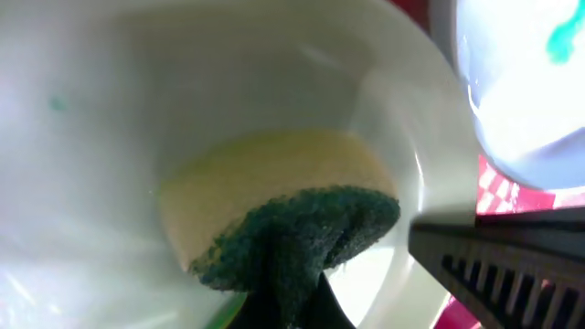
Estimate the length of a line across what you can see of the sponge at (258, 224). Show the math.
Real size ~ 6.1 cm
Edges: (203, 283), (345, 134)
Size in pixels = sqrt((345 - 203)**2 + (283 - 134)**2) = 206 px
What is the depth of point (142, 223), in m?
0.08
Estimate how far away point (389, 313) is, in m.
0.14
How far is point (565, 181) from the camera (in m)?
0.13
